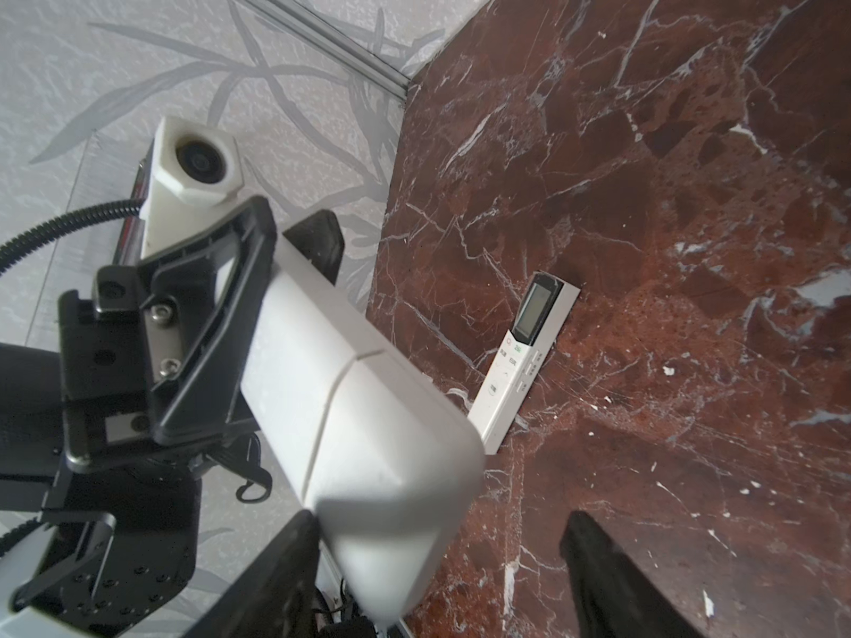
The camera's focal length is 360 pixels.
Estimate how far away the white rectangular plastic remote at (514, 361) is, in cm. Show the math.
True span ≈ 3.6 cm
Opposite edges: (496, 353), (537, 373)
Span in the image = √((537 − 496)² + (373 − 353)²) = 46 px
Depth = focal length × true span / span in the image = 360 × 3.6 / 46 = 28.2 cm
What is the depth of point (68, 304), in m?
0.134
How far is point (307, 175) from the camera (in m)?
0.638
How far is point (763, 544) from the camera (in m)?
0.170
